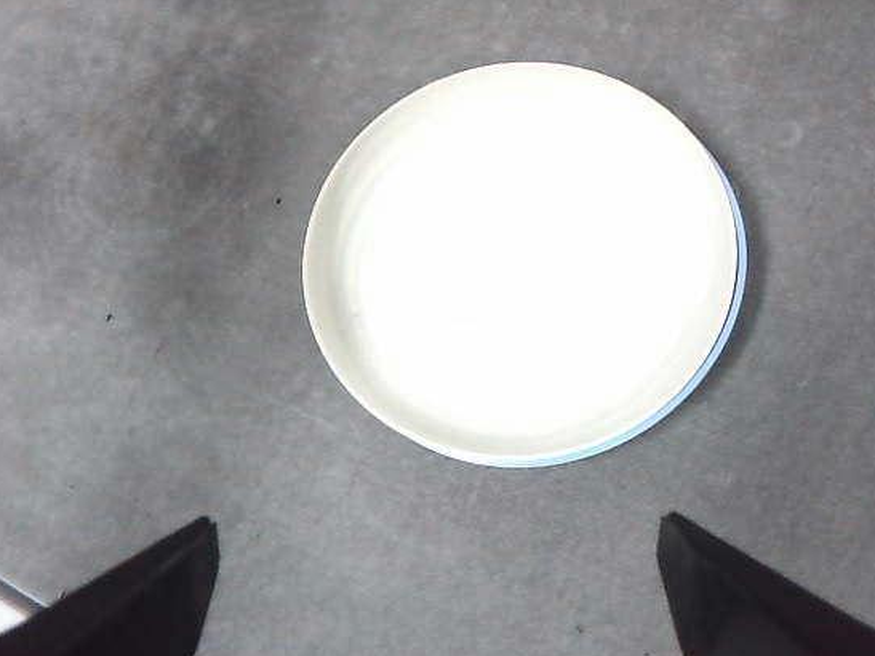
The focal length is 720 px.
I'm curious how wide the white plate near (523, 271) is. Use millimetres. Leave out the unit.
202
